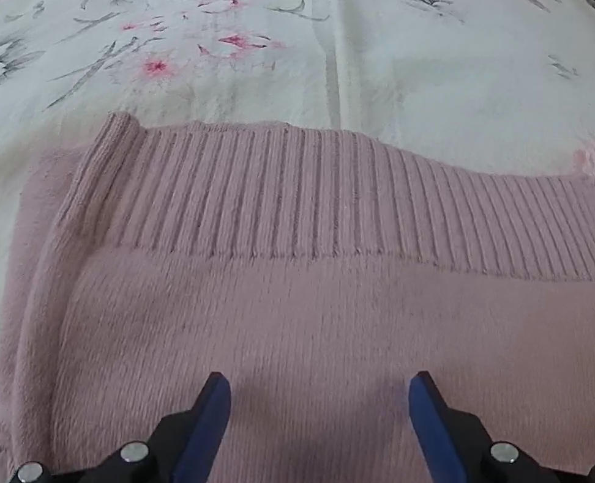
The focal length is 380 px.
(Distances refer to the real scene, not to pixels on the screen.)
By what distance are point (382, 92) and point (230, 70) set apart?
0.348 ft

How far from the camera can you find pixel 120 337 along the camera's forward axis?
0.13 m

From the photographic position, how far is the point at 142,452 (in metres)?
0.07

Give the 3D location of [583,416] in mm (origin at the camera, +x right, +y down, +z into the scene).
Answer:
(140, 81, 128)

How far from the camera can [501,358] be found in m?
0.14

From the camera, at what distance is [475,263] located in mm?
167

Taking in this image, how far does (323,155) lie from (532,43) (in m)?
0.35

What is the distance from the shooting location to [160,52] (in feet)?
0.77

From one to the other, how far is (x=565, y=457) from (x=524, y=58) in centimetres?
36.3

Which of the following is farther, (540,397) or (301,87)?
(301,87)

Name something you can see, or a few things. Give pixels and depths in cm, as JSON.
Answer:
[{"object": "bed", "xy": [318, 41], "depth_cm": 26.7}, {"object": "sweater", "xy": [366, 352], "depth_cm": 14.0}]

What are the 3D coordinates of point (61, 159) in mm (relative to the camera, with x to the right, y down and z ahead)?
(-131, -49, 176)

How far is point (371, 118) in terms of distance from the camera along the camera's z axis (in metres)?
0.23

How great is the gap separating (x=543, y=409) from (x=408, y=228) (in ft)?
0.35

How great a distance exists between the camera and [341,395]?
0.13 metres

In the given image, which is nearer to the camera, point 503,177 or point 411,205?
point 411,205

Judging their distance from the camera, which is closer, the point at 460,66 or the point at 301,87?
the point at 301,87

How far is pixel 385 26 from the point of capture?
12.03 inches
